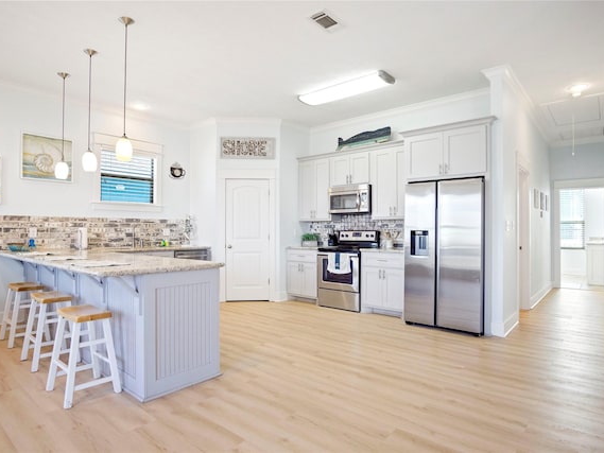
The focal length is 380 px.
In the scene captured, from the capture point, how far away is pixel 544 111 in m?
5.47

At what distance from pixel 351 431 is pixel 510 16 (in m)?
3.36

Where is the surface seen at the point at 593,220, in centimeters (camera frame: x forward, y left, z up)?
(870, -684, 15)

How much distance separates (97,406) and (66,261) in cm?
116

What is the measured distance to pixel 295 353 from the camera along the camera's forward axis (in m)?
3.47

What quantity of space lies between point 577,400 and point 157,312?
2893 mm

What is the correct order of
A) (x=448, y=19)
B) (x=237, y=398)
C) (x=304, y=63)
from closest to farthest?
(x=237, y=398) < (x=448, y=19) < (x=304, y=63)

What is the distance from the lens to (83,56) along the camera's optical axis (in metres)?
3.84

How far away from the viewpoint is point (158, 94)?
4.93 m

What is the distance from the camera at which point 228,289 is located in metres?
5.90

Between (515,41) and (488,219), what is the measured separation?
177 cm

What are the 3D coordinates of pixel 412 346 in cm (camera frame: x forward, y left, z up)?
(369, -109, -118)

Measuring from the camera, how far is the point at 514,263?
14.9 ft

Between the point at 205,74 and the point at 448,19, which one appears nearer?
the point at 448,19

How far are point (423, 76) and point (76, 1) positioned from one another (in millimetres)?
3405

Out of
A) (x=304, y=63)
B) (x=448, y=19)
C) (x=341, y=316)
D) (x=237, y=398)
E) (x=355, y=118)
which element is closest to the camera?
(x=237, y=398)

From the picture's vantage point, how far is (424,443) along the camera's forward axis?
200cm

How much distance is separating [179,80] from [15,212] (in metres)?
2.53

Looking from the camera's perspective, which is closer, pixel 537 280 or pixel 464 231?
pixel 464 231

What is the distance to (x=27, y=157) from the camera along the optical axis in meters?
4.65

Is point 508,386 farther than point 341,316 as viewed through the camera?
No

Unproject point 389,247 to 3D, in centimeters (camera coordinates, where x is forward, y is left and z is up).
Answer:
(533, -124, -30)

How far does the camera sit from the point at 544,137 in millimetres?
6701
